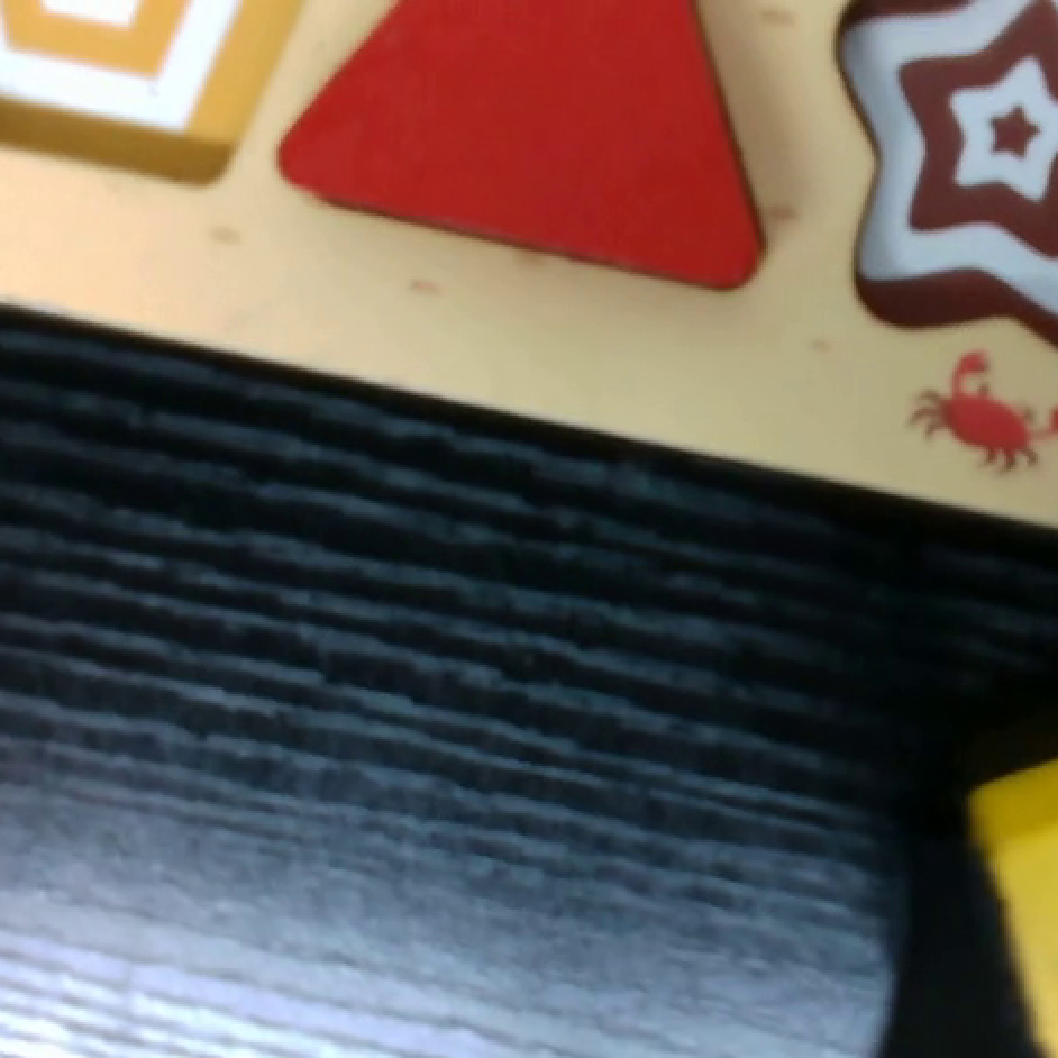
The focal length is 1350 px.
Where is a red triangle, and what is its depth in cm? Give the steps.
Pixel: (517, 135)
Endpoints: (342, 67), (736, 151)
Apparent size = sqrt((736 - 342)**2 + (151 - 67)**2) = 403 px
True size ~ 2.9 cm
Depth = focal length * true size / apparent size = 1350 * 2.9 / 403 = 9.7 cm
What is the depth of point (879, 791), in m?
0.119
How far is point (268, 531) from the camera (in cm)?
11.7
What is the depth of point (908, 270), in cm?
10.5
